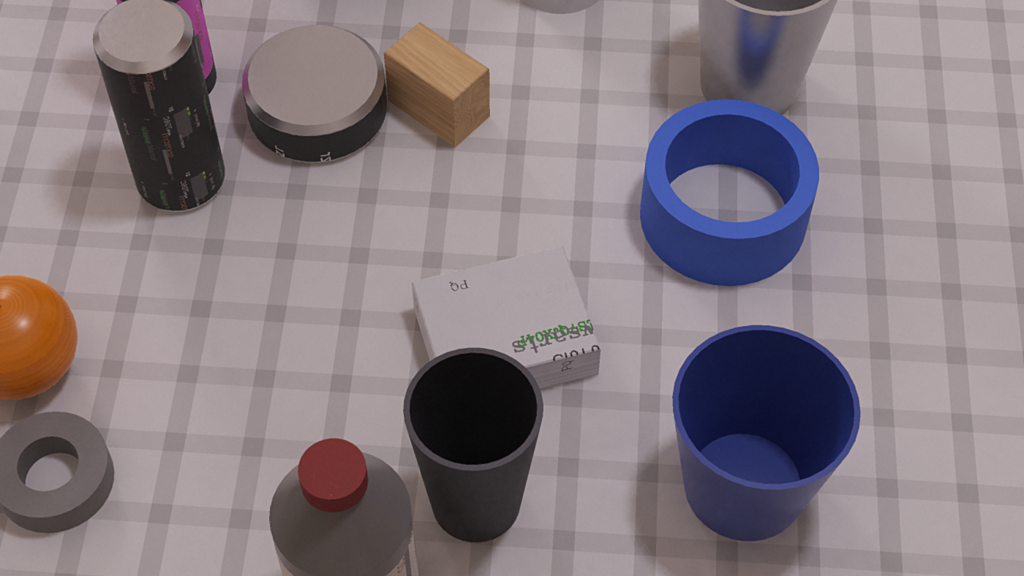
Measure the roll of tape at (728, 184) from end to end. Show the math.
True size ≈ 10.9 cm
Opposite edges: (706, 283), (747, 102)
Size in the image = √((747 − 706)² + (283 − 102)²) = 186 px
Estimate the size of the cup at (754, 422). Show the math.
True size ≈ 10.7 cm
Opposite edges: (689, 503), (818, 343)
Size in the image = √((818 − 689)² + (503 − 343)²) = 206 px
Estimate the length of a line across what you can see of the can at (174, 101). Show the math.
True size ≈ 5.2 cm
Opposite edges: (114, 115), (208, 94)
Size in the image = √((208 − 114)² + (115 − 94)²) = 96 px
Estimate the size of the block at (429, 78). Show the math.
True size ≈ 7.3 cm
Opposite edges: (388, 49), (486, 118)
Size in the image = √((486 − 388)² + (118 − 49)²) = 120 px
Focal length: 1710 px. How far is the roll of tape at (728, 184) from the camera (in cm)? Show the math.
Depth = focal length × true size / size in the image = 1710 × 10.9 / 186 = 100.2 cm
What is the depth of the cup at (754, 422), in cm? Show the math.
Depth = focal length × true size / size in the image = 1710 × 10.7 / 206 = 88.8 cm
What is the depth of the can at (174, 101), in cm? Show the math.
Depth = focal length × true size / size in the image = 1710 × 5.2 / 96 = 92.6 cm
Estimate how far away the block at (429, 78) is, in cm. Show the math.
Depth = focal length × true size / size in the image = 1710 × 7.3 / 120 = 104.0 cm
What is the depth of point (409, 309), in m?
0.972
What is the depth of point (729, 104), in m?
0.992
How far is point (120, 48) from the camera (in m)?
0.900
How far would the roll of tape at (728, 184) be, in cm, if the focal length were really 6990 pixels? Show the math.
Depth = focal length × true size / size in the image = 6990 × 10.9 / 186 = 409.6 cm
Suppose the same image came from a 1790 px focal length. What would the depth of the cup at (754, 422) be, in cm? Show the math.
Depth = focal length × true size / size in the image = 1790 × 10.7 / 206 = 93.0 cm
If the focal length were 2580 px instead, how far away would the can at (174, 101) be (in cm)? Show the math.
Depth = focal length × true size / size in the image = 2580 × 5.2 / 96 = 139.8 cm
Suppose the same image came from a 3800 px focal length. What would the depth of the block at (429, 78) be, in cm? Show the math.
Depth = focal length × true size / size in the image = 3800 × 7.3 / 120 = 231.2 cm
